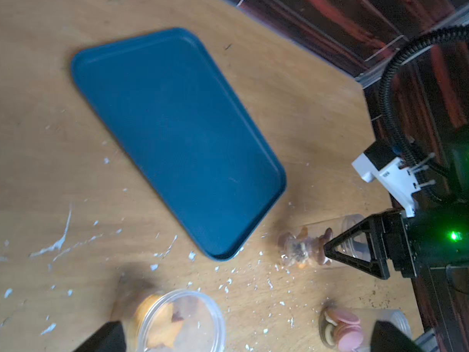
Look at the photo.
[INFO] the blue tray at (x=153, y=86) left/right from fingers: Left: 5.1 in
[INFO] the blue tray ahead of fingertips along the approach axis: 13.2 in
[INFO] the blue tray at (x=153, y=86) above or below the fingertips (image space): Above
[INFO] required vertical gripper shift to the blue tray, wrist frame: Up: 1.7 in
